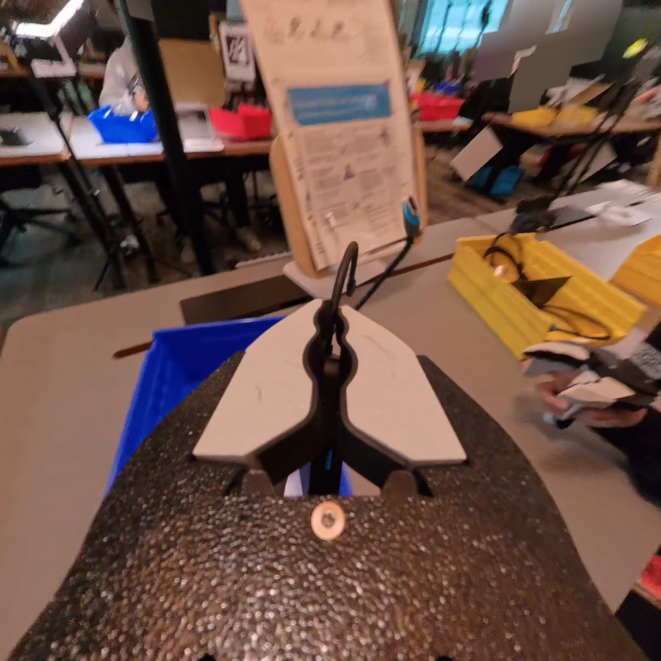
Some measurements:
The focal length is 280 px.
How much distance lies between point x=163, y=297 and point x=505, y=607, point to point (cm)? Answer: 66.4cm.
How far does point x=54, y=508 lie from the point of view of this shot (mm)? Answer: 316mm.
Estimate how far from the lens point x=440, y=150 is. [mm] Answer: 4536mm.
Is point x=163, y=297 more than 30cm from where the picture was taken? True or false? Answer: True.
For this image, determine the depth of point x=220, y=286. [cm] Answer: 61.5cm.
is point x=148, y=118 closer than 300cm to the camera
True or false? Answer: True.
